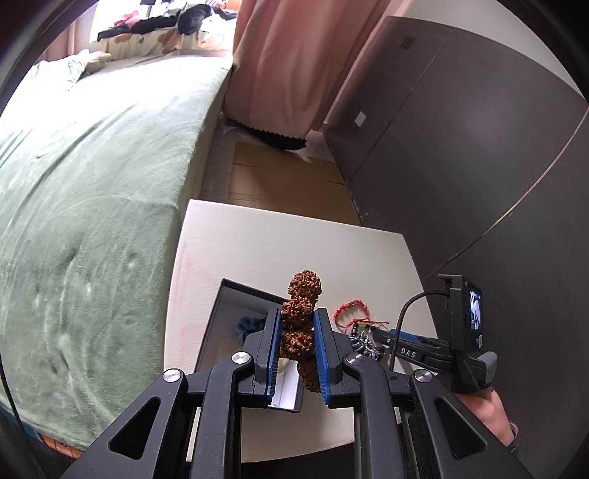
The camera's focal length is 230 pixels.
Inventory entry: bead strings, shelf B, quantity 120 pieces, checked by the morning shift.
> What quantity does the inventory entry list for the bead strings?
The entry lists 120 pieces.
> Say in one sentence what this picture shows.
A gripper is working over a pale table next to a bed, with an open box and some beaded items in front of it.
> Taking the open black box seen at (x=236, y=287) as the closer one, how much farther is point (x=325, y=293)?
10.0 cm
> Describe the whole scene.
A black gripper with blue fingertips reaches over a pale table, with a bumpy brown string of bead-like pieces at its fingers. An open box and a red beaded loop are on the table, and a person's hand is at the right beside a black device with a small screen. A bed with a green cover is on the left, and a pink curtain and dark panels are behind the table.
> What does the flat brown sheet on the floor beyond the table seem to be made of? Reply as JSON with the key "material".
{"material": "cardboard"}
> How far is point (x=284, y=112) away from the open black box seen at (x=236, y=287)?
122.0 cm
